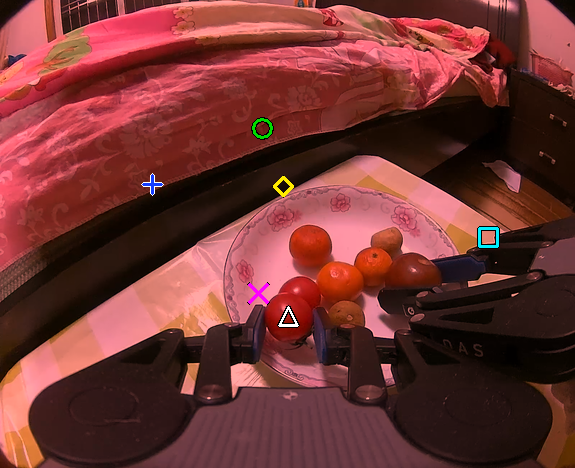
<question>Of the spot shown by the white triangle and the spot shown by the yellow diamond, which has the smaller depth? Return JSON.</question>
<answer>{"value": "spot shown by the white triangle"}</answer>
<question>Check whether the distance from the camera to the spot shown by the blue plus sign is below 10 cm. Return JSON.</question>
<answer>{"value": false}</answer>
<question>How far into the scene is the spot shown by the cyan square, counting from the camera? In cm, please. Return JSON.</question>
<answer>{"value_cm": 23.2}</answer>
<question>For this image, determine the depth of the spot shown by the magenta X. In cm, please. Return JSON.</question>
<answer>{"value_cm": 19.7}</answer>
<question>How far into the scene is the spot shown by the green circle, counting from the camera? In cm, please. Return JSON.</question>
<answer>{"value_cm": 24.4}</answer>
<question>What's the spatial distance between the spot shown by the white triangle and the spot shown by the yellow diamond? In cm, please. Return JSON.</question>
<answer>{"value_cm": 18.3}</answer>
